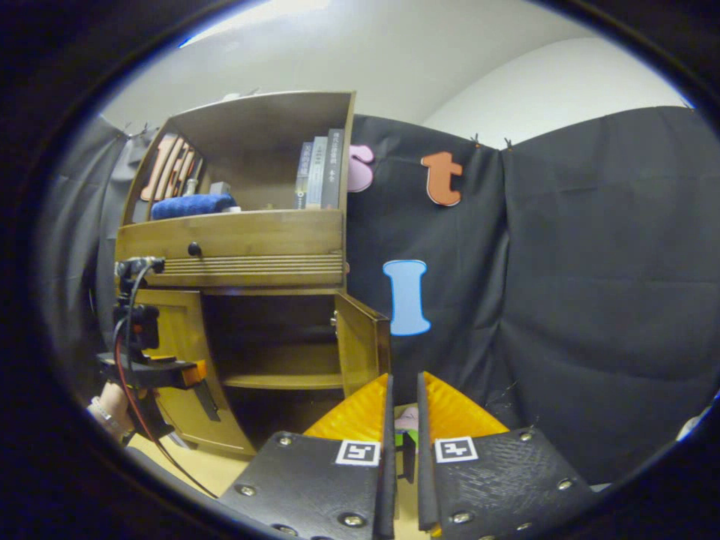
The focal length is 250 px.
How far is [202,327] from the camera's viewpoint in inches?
14.45

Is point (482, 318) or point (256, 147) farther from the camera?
point (482, 318)

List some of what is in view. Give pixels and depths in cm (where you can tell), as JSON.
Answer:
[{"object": "blue towel", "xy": [191, 205]}, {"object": "cabinet", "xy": [235, 247], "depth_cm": 37.6}, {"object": "black cloth wall", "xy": [595, 300], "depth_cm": 46.6}, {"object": "pink plush toy", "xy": [411, 416]}]

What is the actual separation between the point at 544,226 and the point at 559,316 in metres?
0.391

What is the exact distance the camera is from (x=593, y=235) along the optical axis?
48.8cm

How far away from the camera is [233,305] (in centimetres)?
67.0

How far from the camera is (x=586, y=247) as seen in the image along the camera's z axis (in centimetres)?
51.5

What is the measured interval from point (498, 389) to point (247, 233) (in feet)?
3.781

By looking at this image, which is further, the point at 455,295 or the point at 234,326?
the point at 455,295

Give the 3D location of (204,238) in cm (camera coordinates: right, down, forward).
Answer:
(-28.7, -6.4, 37.0)

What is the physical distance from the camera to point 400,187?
0.862m

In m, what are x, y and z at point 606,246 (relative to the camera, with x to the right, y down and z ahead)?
(0.741, -0.093, 0.440)

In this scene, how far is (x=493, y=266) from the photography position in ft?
2.933

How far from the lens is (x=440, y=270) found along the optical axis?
858 mm

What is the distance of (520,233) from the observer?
2.664 ft

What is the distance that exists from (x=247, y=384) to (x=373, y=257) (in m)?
0.601

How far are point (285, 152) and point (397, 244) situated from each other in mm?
592

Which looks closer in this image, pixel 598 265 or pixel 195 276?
pixel 195 276
